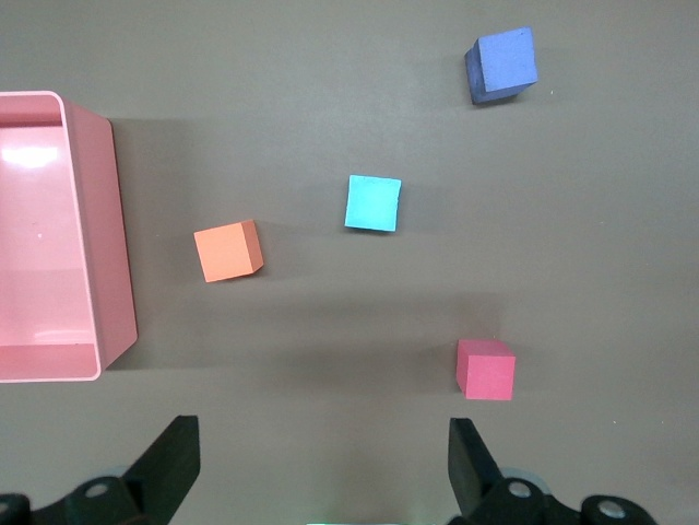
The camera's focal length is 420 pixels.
Q: Turn the picture a full 360 degrees. Is the sky-blue foam cube near (372,197) now to the left or right of the block near (500,60)?
A: left
Q: If this image were split down the middle into two tiles, which tile would hold the block near (500,60), left or right?
A: right
Q: If the photo is cropped starting at the upper edge, would the sky-blue foam cube near (372,197) be removed before the block near (500,60)?
A: no
